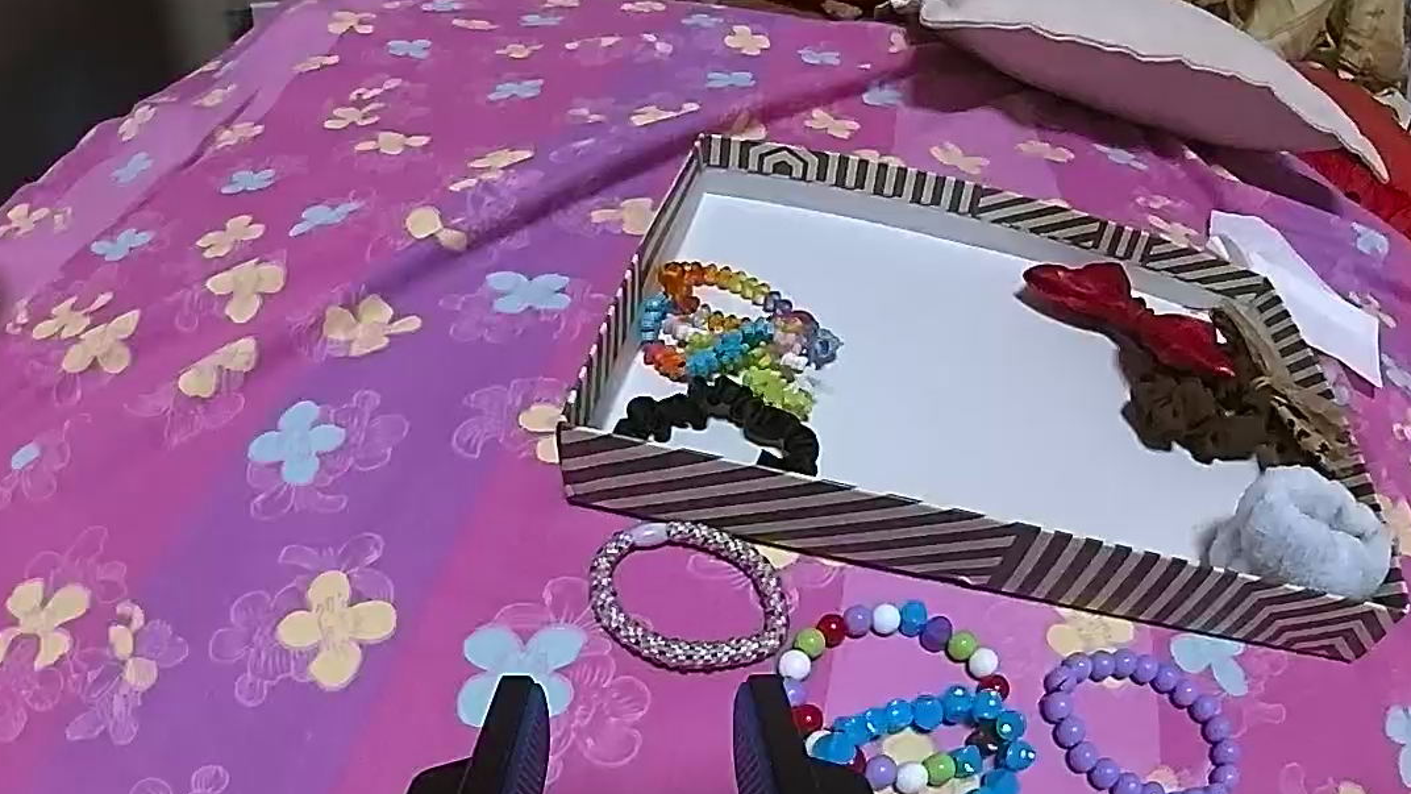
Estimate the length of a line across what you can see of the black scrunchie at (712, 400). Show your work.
Actual size ≈ 6.7 cm
Edges: (636, 398), (816, 437)
Size in the image = √((816 - 636)² + (437 - 398)²) = 184 px
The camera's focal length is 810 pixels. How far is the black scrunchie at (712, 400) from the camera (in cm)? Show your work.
Depth = focal length × actual size / size in the image = 810 × 6.7 / 184 = 29.5 cm
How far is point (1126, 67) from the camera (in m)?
0.457
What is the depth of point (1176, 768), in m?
0.212
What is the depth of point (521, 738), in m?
0.105
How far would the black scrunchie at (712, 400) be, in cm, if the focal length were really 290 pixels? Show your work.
Depth = focal length × actual size / size in the image = 290 × 6.7 / 184 = 10.6 cm
